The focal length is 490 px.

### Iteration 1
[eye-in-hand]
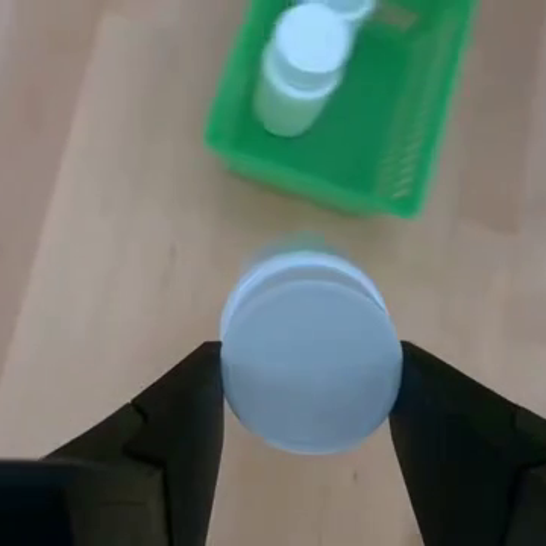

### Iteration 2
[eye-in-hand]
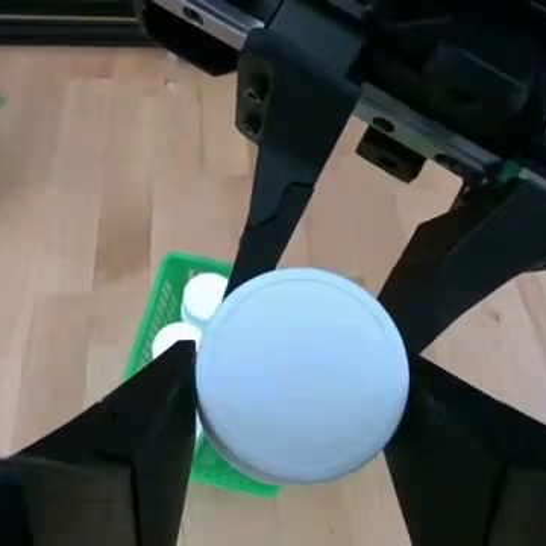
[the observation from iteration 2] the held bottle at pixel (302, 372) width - 3.7 centimetres
